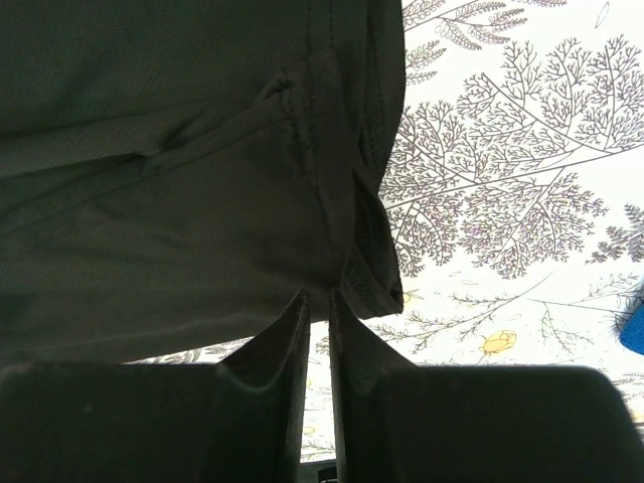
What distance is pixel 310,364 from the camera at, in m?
0.233

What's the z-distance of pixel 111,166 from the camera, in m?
0.169

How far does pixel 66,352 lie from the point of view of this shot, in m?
0.234

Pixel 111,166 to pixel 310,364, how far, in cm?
14.8

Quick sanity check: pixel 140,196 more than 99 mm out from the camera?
yes

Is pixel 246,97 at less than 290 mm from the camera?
yes

